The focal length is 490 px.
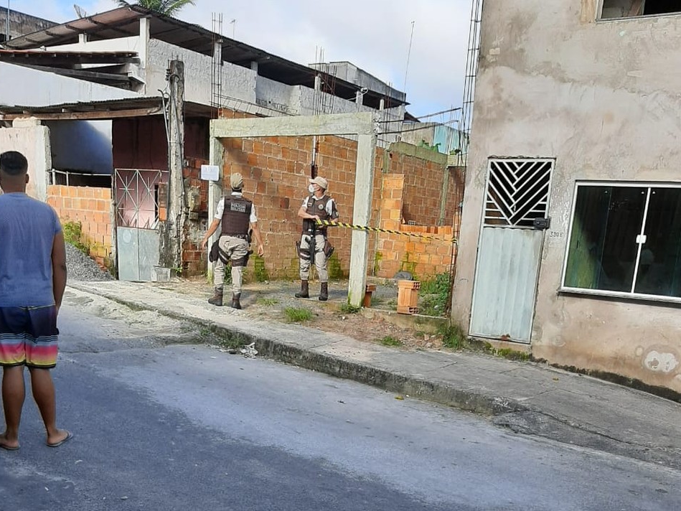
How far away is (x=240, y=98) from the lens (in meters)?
20.7

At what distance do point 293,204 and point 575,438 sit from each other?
7.19 meters

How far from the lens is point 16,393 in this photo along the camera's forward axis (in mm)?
2876

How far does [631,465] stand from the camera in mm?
3616

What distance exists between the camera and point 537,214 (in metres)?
5.69

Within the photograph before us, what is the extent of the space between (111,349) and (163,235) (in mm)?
3996

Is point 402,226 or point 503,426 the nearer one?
point 503,426

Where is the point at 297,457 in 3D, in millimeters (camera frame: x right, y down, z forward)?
(-280, 1313, 3194)

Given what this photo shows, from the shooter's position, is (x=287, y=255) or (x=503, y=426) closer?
(x=503, y=426)

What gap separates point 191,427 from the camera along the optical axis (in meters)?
3.51

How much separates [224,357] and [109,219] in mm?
6180

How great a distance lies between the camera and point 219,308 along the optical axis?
23.6 feet

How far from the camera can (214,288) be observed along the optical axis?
7.39 metres

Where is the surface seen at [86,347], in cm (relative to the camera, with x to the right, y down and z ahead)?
(-264, 96, 512)

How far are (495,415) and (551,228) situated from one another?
231cm

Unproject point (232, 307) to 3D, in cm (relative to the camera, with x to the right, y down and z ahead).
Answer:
(-161, 77, 730)

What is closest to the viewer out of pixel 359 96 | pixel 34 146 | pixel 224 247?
pixel 224 247

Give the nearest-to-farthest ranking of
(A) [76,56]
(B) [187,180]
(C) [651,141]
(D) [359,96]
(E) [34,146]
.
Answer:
(C) [651,141] < (B) [187,180] < (E) [34,146] < (A) [76,56] < (D) [359,96]

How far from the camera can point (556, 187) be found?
551 cm

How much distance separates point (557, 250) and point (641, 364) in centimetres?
145

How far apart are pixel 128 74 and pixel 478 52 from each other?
1541 centimetres

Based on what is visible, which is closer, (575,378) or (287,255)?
(575,378)

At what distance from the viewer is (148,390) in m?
4.14
